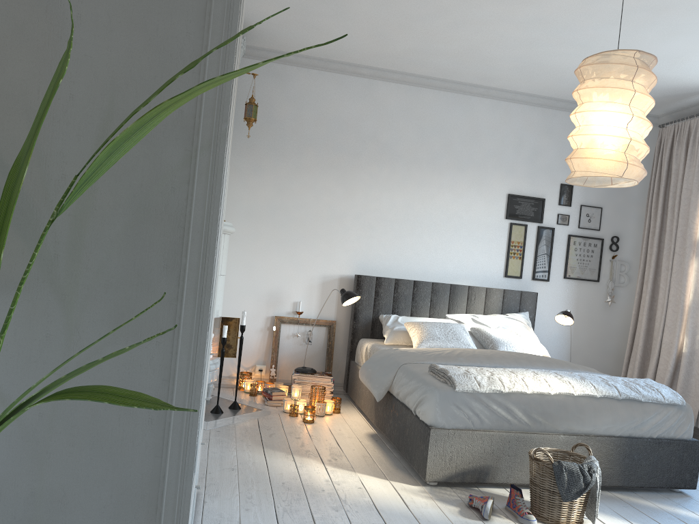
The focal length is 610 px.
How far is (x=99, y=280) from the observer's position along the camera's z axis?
134 centimetres

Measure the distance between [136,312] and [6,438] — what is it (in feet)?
1.25

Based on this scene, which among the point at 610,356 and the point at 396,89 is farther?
the point at 610,356

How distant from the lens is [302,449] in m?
3.59

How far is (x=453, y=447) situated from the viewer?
316 centimetres

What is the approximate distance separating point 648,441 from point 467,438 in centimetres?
108

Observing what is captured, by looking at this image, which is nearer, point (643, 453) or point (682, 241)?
point (643, 453)

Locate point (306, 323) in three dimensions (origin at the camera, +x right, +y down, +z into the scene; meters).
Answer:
(-0.37, 0.43, 5.18)

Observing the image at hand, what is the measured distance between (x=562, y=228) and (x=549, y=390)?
9.02 feet

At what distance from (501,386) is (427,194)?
2517 mm

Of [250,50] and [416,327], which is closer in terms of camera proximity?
[416,327]

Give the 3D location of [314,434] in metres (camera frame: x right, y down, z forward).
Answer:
(-0.23, 1.05, 3.93)

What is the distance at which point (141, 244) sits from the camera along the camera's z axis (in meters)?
1.35

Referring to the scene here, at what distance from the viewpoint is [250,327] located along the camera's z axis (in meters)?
5.11

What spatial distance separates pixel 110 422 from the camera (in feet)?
4.44

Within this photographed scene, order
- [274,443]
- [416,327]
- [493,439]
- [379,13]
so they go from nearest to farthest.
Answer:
[493,439] < [274,443] < [379,13] < [416,327]

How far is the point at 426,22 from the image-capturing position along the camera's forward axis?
4.13 m

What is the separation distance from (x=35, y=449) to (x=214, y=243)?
596mm

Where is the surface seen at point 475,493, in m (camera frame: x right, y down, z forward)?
(0.66, 1.15, 3.15)

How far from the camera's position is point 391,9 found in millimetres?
3983

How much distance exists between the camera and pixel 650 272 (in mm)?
5328

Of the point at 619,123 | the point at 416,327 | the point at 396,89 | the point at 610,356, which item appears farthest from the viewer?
the point at 610,356

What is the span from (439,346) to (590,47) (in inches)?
93.9
